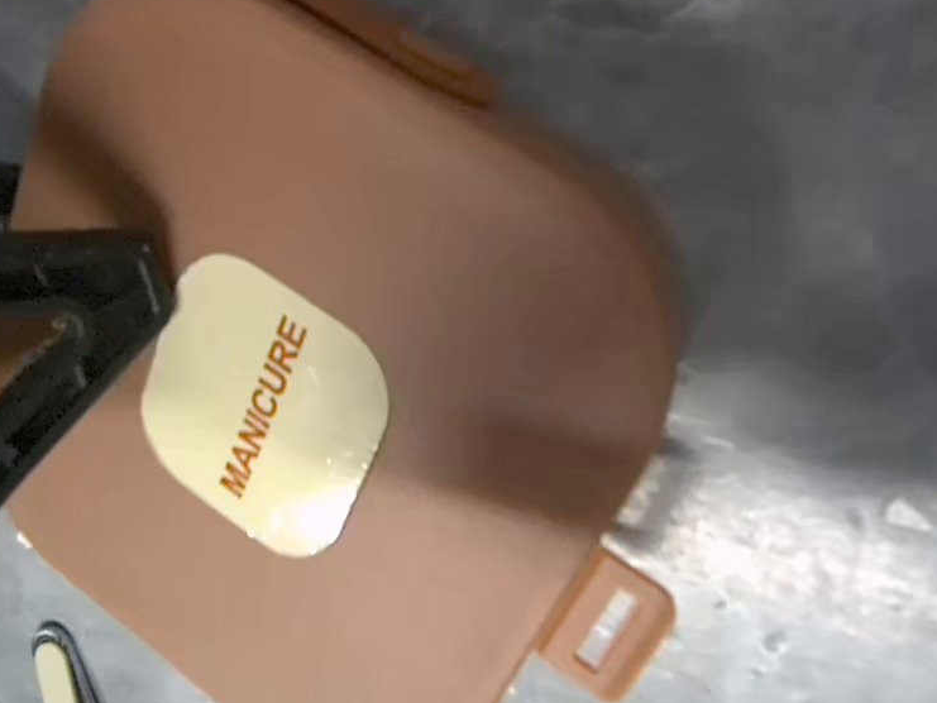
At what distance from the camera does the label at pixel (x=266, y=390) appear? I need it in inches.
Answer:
Around 5.2 inches
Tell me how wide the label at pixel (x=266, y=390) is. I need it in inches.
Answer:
Around 1.5 inches
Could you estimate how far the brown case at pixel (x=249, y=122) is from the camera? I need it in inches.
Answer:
Around 4.8 inches
